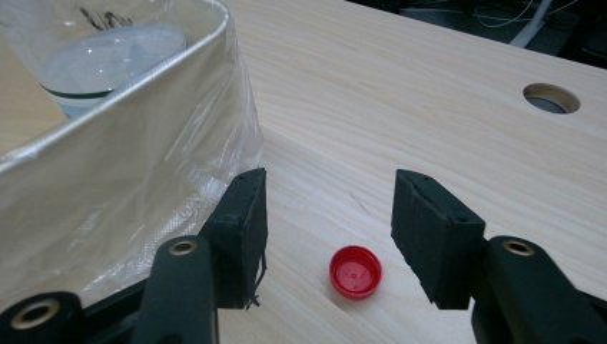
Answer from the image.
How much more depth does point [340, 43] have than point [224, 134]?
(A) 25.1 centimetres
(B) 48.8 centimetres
(A)

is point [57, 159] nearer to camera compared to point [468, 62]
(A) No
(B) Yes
(B)

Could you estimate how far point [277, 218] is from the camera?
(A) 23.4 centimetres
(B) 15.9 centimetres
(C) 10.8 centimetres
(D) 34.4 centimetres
(A)

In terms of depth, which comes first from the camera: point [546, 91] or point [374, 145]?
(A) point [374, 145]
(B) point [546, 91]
(A)

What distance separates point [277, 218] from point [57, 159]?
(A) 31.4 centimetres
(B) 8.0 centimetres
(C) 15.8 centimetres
(C)

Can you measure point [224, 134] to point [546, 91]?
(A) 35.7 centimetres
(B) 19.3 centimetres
(A)

